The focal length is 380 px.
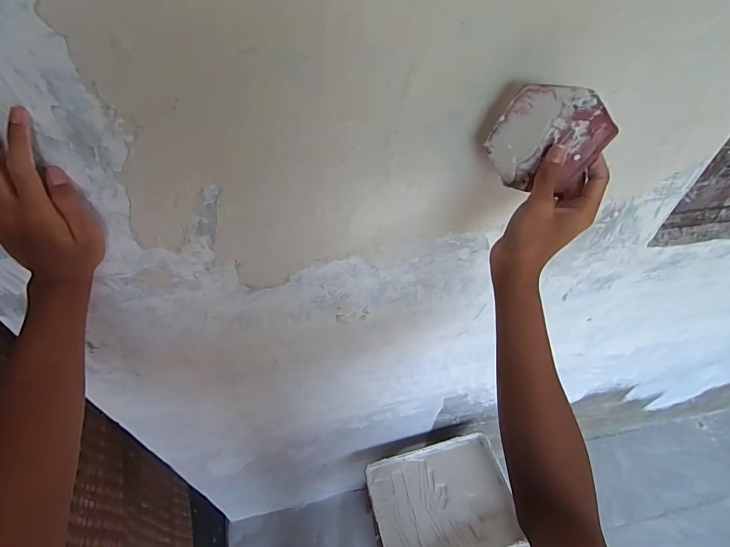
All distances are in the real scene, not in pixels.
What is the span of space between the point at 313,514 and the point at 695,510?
134.9cm

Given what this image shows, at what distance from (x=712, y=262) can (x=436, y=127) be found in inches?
25.18

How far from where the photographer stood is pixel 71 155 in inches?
13.22

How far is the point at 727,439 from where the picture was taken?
1470 millimetres

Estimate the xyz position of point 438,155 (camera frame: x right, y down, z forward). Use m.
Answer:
(0.076, -0.122, 0.412)

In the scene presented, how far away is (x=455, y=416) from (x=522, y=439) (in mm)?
695

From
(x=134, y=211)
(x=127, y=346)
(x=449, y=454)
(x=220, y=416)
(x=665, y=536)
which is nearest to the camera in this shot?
(x=134, y=211)

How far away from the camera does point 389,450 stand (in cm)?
113.1

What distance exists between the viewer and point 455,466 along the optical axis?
101.6 centimetres

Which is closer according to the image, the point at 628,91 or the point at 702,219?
the point at 628,91

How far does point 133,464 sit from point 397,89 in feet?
3.702

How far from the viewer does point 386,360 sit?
28.86 inches

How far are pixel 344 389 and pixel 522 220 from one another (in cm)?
54.2

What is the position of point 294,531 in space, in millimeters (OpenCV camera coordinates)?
(-245, 900, 1274)

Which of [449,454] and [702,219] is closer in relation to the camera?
[702,219]

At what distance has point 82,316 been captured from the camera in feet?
1.240

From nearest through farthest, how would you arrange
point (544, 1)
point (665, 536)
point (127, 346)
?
point (544, 1) → point (127, 346) → point (665, 536)

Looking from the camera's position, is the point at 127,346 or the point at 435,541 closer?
the point at 127,346

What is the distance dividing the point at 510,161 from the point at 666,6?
0.179 m

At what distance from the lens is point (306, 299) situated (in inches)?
21.48

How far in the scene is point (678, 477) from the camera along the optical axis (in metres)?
1.420

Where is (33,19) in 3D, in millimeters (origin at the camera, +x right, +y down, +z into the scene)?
(-225, -172, 267)

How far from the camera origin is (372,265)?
52.3 cm
